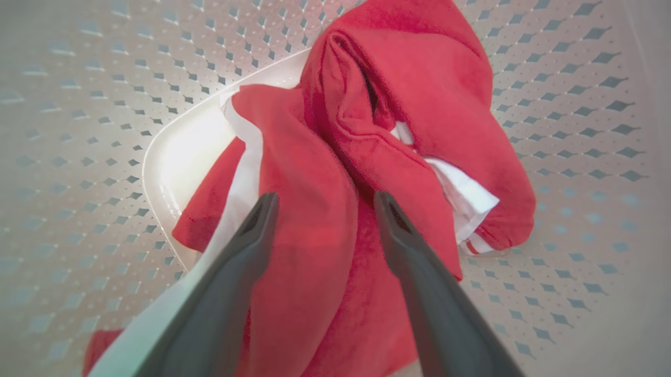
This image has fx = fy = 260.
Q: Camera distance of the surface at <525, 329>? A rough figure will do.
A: 5 in
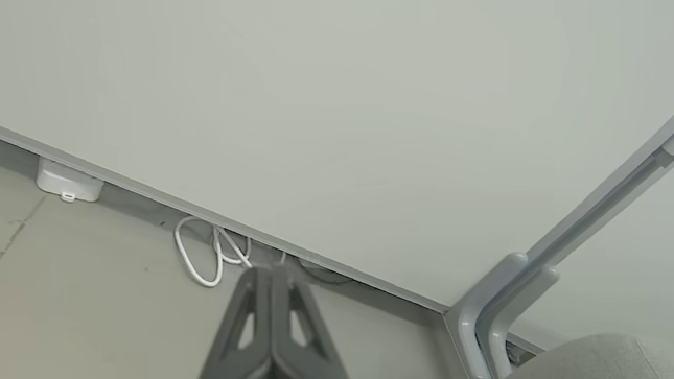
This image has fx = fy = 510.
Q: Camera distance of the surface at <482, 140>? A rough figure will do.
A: 30 in
